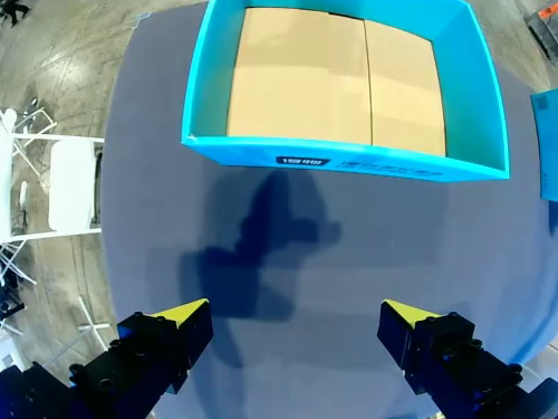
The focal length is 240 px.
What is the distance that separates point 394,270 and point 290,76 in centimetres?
34.2

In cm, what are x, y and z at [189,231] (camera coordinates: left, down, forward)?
(13.4, 3.2, 33.3)

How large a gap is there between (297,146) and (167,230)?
24.9cm

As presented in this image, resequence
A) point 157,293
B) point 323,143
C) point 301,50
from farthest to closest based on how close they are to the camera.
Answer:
1. point 157,293
2. point 301,50
3. point 323,143

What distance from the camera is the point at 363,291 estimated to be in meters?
0.34

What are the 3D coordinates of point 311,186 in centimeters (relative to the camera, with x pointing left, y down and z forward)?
(-4.6, -3.3, 32.7)

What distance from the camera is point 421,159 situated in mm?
186

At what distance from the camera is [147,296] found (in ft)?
1.12

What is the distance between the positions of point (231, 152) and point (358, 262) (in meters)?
0.24

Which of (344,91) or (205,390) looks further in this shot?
(205,390)

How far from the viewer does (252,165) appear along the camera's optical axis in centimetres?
32.1

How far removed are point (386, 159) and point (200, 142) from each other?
0.550ft

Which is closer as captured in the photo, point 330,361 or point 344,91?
point 344,91

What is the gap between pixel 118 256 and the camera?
1.104ft

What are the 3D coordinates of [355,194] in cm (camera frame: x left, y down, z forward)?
(-11.0, -2.1, 32.8)

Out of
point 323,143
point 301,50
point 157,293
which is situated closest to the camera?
point 323,143

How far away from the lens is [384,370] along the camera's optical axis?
349 millimetres

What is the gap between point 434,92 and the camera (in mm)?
312

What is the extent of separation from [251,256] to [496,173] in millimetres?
344

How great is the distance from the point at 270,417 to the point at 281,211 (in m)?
0.44

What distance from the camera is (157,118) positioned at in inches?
12.63

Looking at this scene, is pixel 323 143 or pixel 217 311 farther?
pixel 217 311

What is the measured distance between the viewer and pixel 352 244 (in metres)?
0.33
